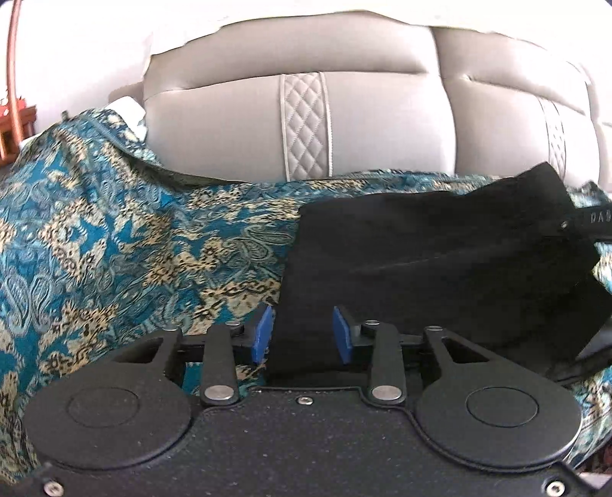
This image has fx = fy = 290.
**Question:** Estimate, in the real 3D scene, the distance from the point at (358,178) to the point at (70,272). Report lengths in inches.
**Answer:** roughly 18.5 inches

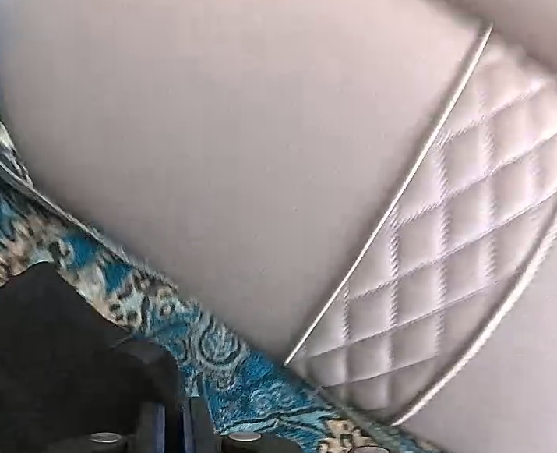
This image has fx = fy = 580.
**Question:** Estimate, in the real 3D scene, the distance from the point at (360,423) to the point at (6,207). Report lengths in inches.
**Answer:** roughly 9.8 inches

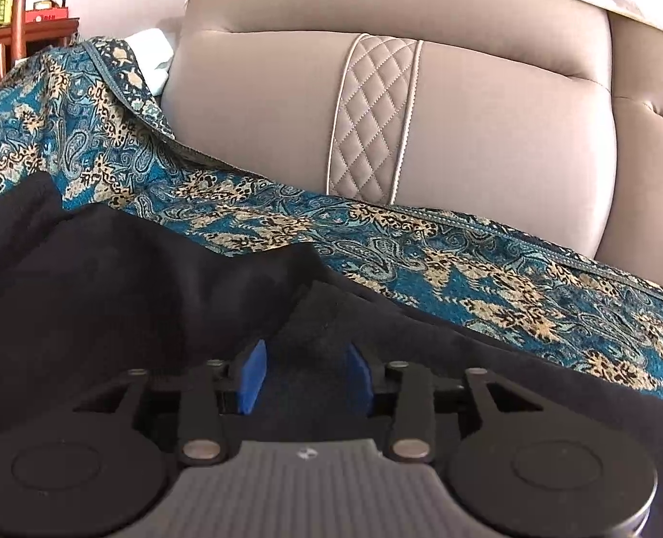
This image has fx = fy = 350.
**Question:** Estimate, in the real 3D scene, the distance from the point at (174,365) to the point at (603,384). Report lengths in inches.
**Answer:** roughly 8.5 inches

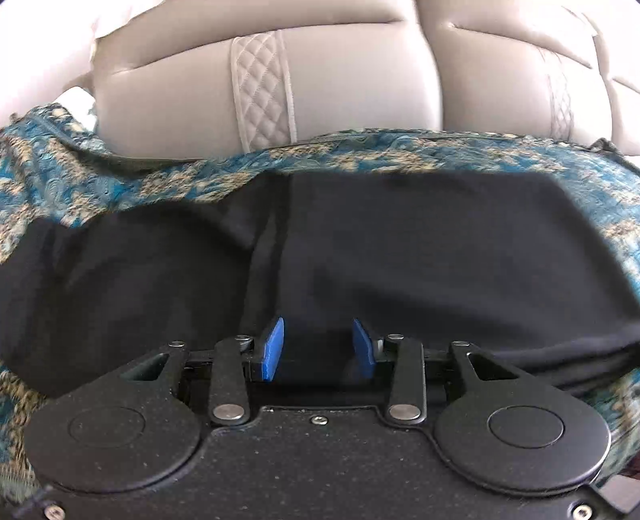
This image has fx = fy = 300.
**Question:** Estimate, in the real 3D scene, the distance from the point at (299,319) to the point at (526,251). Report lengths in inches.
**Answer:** roughly 7.0 inches

